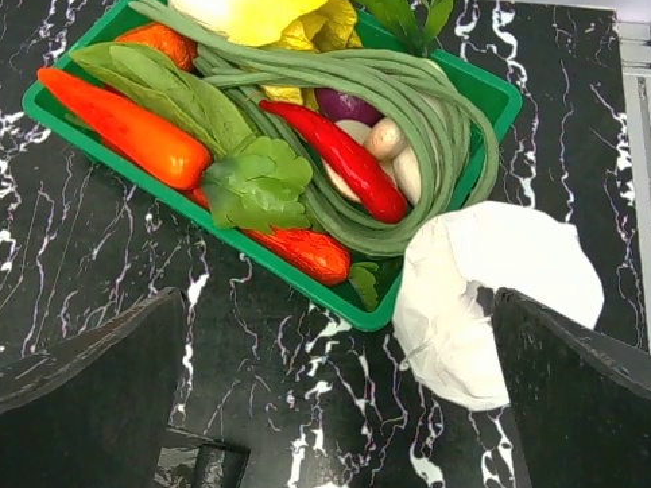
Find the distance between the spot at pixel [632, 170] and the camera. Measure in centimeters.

48.8 cm.

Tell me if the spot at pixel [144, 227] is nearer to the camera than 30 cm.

Nope.

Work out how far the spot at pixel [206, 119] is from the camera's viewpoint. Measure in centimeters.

44.5 cm.

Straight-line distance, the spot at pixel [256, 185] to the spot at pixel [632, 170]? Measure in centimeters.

35.5 cm.

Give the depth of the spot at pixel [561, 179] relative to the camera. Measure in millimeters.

479 mm.

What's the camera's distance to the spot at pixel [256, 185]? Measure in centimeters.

42.2 cm.

